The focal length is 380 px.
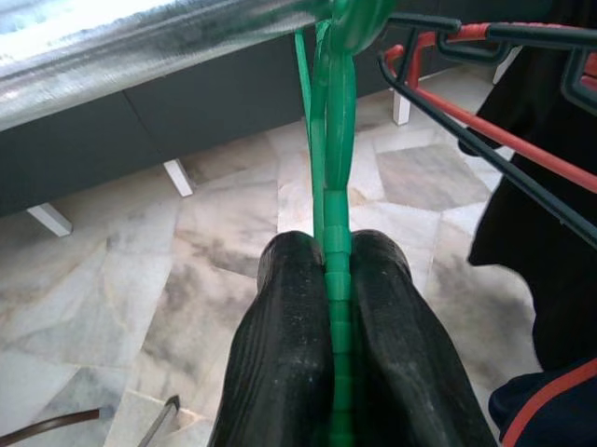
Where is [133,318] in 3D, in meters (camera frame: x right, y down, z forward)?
(-0.433, 0.233, 0.956)

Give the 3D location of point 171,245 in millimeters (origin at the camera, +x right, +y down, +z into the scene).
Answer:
(-378, 56, 1067)

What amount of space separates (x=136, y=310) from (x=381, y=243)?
1.014m

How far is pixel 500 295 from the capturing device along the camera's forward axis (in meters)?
0.872

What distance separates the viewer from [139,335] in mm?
926

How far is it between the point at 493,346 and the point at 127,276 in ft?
3.016

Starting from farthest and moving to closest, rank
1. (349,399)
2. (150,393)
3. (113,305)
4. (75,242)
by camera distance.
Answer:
(75,242) → (113,305) → (150,393) → (349,399)

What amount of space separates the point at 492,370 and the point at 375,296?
34.00 inches

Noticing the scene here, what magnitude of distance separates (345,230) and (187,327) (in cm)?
92.5

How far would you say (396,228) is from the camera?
1.008 meters

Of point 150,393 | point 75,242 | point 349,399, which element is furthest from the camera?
point 75,242

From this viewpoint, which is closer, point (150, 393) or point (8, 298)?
point (150, 393)

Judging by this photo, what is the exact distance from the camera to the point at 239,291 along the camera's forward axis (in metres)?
0.961

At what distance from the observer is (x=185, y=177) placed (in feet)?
3.656

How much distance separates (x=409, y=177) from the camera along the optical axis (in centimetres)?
110.2

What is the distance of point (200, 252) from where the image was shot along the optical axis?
1041 mm

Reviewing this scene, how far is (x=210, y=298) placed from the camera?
0.959m

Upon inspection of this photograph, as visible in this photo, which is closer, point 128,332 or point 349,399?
point 349,399

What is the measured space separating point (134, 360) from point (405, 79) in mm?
892

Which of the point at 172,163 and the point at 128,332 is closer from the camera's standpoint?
the point at 128,332

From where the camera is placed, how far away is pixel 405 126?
48.30 inches

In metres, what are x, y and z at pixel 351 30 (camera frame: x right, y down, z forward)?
(0.008, -0.035, 0.068)

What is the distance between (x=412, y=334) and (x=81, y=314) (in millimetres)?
1118
